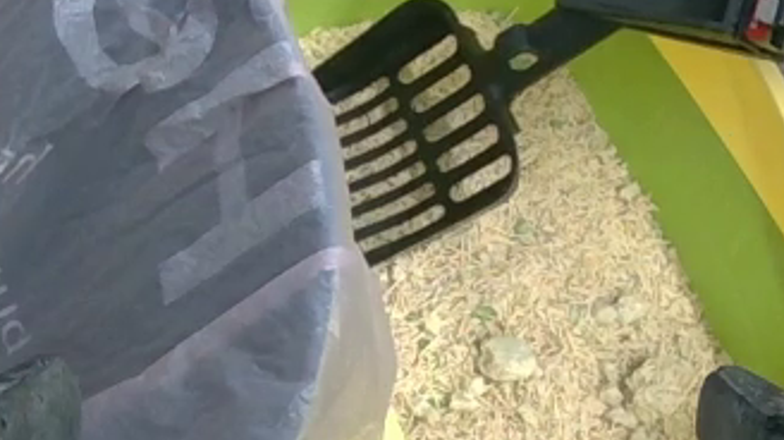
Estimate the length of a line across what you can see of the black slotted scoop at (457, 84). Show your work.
Actual size ≈ 9.4 cm
Opposite edges: (410, 0), (515, 185)
Size in pixels = √((515 − 410)² + (185 − 0)²) = 213 px
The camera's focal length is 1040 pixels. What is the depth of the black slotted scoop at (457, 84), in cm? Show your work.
Depth = focal length × actual size ÷ size in pixels = 1040 × 9.4 ÷ 213 = 45.9 cm
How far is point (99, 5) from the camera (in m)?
0.221
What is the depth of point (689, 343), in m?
0.511
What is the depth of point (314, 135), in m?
0.202
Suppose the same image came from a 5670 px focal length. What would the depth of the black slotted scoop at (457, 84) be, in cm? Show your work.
Depth = focal length × actual size ÷ size in pixels = 5670 × 9.4 ÷ 213 = 250.2 cm
